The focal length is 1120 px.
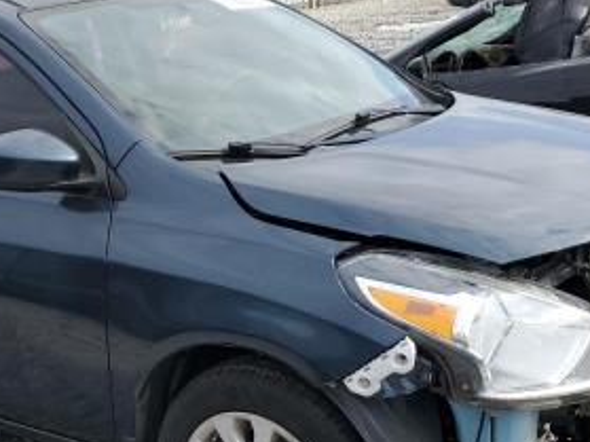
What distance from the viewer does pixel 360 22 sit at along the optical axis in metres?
22.6

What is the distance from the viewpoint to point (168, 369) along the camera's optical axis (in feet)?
10.1

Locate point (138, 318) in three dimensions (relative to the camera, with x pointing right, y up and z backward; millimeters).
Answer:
(-428, -266, -3049)

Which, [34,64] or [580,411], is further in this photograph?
[34,64]

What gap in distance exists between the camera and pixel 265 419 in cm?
287

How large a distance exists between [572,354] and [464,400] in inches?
11.8

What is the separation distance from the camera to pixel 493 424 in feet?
9.06

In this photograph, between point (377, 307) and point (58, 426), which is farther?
point (58, 426)

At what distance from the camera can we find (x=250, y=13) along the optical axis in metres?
4.15

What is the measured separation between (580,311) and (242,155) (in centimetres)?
102

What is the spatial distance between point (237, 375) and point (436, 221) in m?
0.64

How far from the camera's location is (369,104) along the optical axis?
389cm

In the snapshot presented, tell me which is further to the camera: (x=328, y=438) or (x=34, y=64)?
(x=34, y=64)

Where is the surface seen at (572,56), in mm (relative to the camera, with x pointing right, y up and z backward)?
(1516, 904, -6495)

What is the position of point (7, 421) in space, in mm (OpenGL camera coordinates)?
(-910, -637, -3471)

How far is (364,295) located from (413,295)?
0.11 metres

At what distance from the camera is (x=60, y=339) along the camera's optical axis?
3240 mm

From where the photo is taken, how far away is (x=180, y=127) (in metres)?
3.32

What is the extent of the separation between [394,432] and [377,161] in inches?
33.4

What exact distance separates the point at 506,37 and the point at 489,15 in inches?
8.0

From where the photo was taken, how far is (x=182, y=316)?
2.95m
